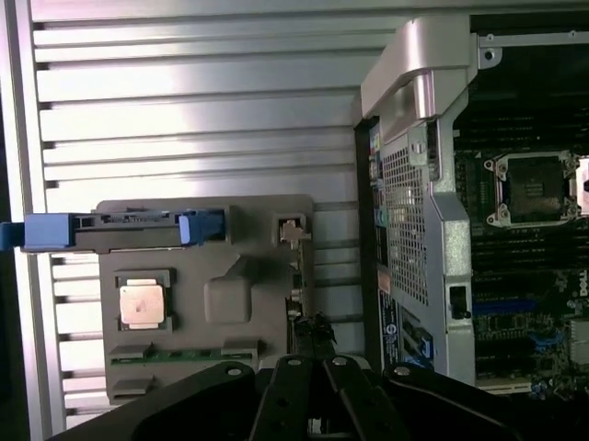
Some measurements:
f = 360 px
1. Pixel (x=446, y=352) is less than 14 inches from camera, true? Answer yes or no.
Yes.
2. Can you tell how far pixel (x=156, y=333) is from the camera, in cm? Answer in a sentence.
The distance between the lens and pixel (x=156, y=333) is 35.9 centimetres.
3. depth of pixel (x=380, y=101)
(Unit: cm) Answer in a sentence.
The camera sees pixel (x=380, y=101) at a depth of 27.2 centimetres.
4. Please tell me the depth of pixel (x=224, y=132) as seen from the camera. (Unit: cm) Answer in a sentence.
The z-distance from the camera to pixel (x=224, y=132) is 37.3 centimetres.
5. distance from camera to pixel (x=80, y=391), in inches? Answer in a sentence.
The camera sees pixel (x=80, y=391) at a depth of 14.9 inches.
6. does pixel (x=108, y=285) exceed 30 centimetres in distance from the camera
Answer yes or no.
Yes.
